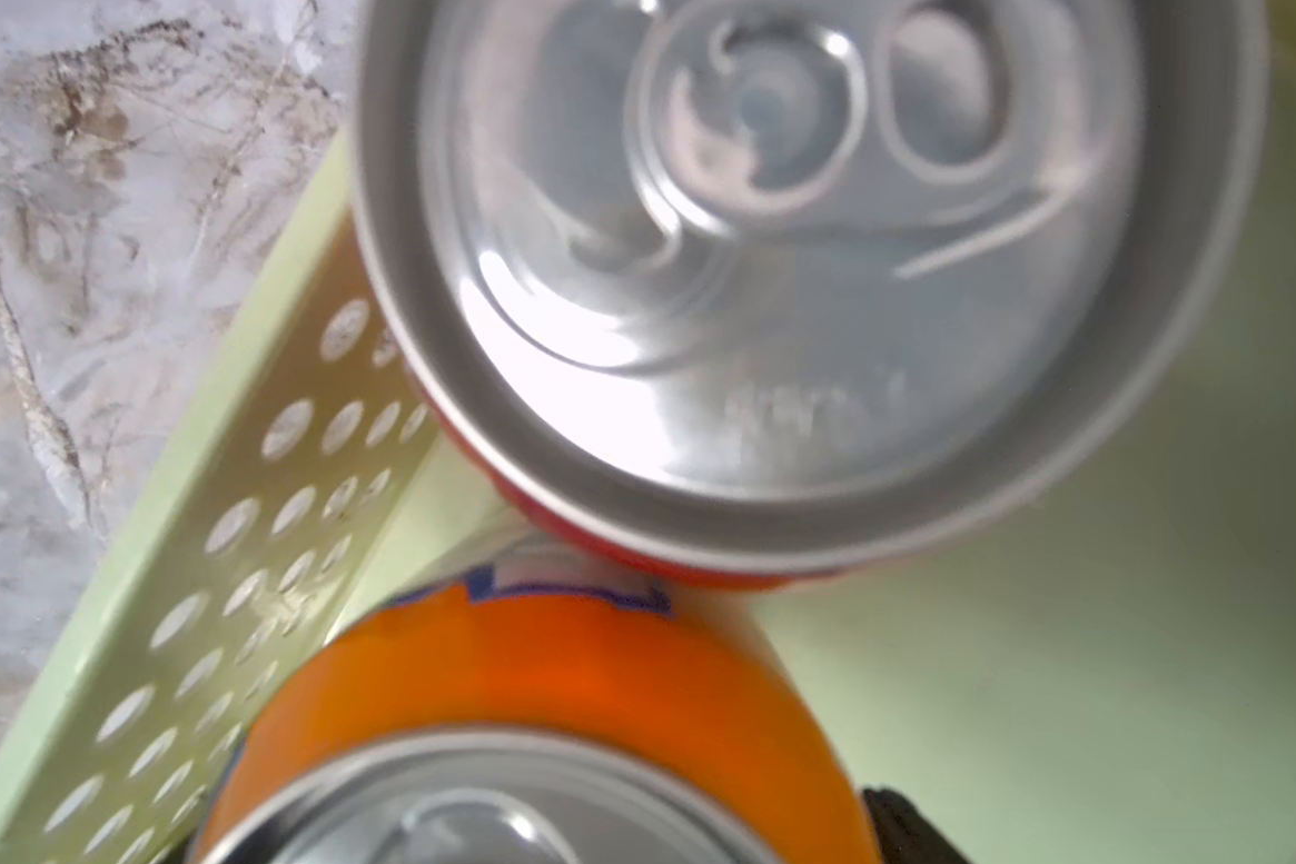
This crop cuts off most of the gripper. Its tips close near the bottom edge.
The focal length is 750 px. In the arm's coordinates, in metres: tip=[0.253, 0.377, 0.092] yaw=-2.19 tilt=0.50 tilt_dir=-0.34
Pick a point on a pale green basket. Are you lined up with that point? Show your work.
Pale green basket: pixel (1208, 697)
Going straight down, the gripper lands at: (619, 656)
Error right in the picture: about 0.118 m
Error up in the picture: about -0.002 m
Picture right, in the arm's axes = (cos(yaw), sin(yaw)) = (cos(-2.19), sin(-2.19)) = (-0.580, -0.814)
Picture up, in the arm's axes = (-sin(yaw), cos(yaw)) = (0.814, -0.580)
Move = error right * picture right + error up * picture up = 0.118 * (-0.580, -0.814) + (-0.002) * (0.814, -0.580) = (-0.070, -0.095) m
Target = tip + move = (0.253, 0.377) + (-0.070, -0.095) = (0.183, 0.282) m
Length of the move = sqrt((-0.070)^2 + (-0.095)^2) = 0.118 m
Lined up (within 0.02 m)? 0.118 >= 0.02, so no
